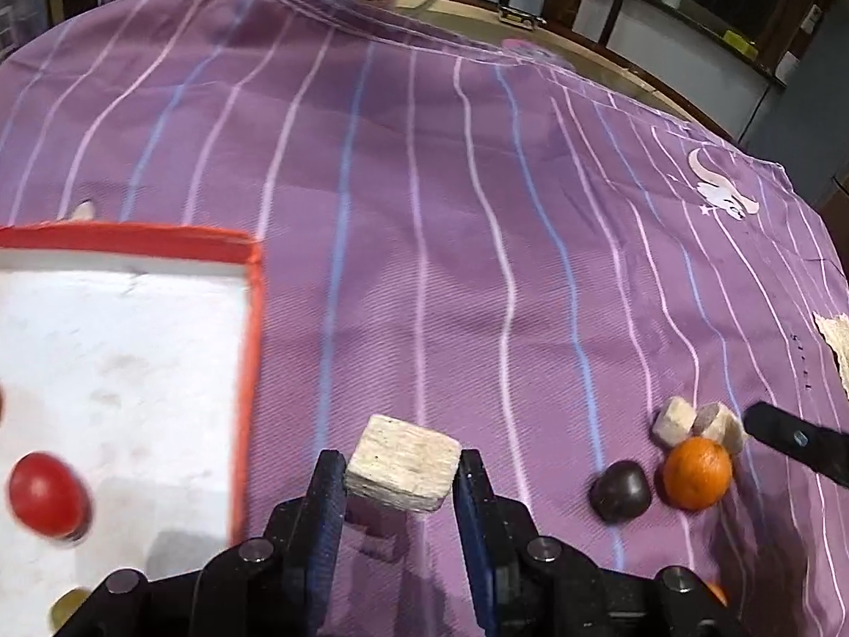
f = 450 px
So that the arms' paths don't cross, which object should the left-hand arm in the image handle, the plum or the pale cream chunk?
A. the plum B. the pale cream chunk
B.
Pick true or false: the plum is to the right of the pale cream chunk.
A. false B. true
B.
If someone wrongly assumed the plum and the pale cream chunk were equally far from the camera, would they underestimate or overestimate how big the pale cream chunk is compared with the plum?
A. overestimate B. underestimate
A.
